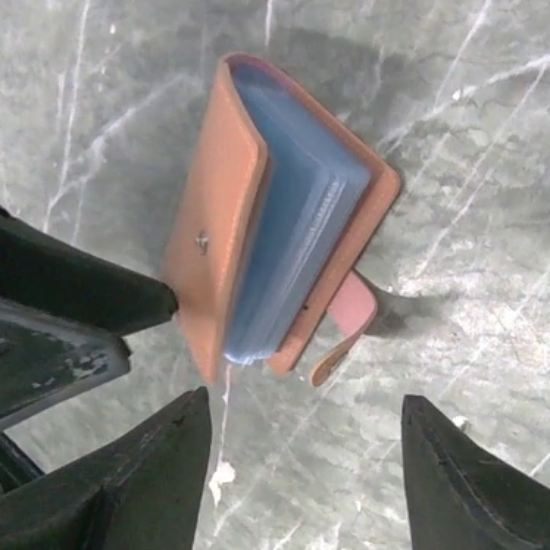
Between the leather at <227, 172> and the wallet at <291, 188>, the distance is 2.2 centimetres.
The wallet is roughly 7.3 centimetres across.
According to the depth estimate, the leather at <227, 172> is 21.1 centimetres from the camera.
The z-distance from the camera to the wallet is 21.7 centimetres.
